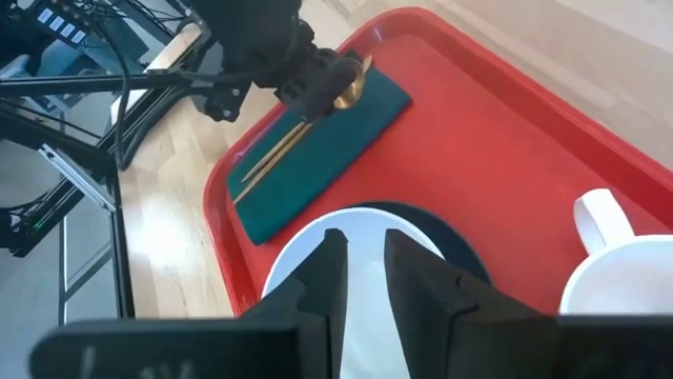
Counting only the direction the gripper points, the white mug located at column 620, row 283 is ahead of the jaw tips by 1.8 inches.
To center the white mug located at column 620, row 283 on the tool axis, the gripper moves 5.3 inches to the right and 1.9 inches down.
